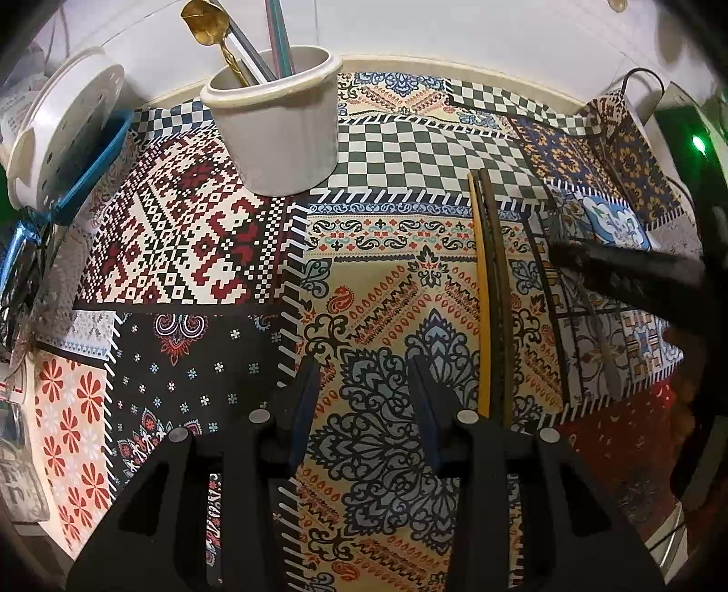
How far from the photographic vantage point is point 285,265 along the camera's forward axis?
6.73 inches

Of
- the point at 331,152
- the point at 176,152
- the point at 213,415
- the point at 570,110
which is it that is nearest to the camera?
the point at 213,415

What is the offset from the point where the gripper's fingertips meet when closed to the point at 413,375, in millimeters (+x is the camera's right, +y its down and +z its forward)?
(20, -3, -24)

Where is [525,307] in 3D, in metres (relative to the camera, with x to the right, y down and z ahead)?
(0.108, 0.009, 0.164)

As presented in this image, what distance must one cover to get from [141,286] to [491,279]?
252 millimetres

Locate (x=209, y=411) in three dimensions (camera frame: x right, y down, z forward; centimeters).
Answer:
(-8.8, 6.8, 13.2)

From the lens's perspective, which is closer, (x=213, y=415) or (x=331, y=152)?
(x=213, y=415)

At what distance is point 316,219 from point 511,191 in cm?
16.5

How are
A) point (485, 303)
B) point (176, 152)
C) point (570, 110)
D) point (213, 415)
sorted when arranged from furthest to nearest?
1. point (570, 110)
2. point (176, 152)
3. point (485, 303)
4. point (213, 415)

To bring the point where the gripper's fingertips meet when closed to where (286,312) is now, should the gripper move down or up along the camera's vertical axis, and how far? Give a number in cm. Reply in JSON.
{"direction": "up", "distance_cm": 2.4}

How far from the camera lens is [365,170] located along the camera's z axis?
0.207m

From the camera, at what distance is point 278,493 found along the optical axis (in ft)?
0.382

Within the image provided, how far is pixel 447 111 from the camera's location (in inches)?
9.99

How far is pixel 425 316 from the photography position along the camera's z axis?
0.523 ft

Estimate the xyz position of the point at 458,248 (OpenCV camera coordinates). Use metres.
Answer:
(0.064, -0.031, 0.180)

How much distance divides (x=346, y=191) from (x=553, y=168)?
228mm

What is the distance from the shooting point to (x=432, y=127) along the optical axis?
0.235 m

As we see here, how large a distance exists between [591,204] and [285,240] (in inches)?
11.69

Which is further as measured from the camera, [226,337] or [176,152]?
[176,152]

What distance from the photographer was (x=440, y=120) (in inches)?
9.58

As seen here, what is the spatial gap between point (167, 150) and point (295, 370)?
0.291 metres

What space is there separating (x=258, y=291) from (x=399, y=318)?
87 mm

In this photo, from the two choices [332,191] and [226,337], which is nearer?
[226,337]

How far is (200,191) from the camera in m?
0.198

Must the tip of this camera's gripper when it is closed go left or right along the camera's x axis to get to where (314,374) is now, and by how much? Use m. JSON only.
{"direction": "left", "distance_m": 0.019}

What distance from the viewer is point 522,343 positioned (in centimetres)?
15.4

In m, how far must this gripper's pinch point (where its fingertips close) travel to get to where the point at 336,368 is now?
0.022
